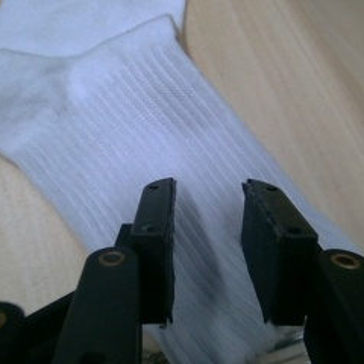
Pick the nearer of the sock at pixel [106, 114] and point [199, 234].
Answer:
point [199, 234]
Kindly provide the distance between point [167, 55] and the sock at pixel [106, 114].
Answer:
35 mm
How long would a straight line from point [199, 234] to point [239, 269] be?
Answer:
15 mm
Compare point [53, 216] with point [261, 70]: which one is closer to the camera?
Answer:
point [53, 216]
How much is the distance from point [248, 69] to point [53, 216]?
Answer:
96 mm
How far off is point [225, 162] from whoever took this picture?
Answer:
121 mm
